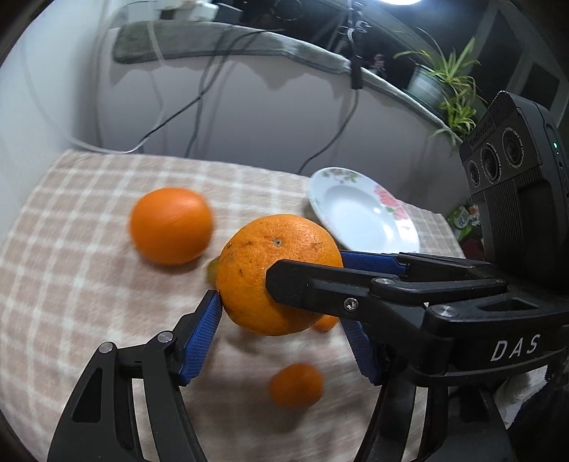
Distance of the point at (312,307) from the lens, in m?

0.075 m

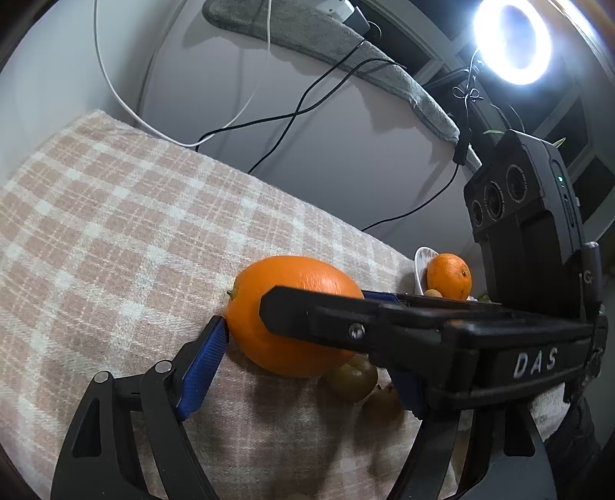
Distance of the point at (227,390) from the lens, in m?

0.106 m

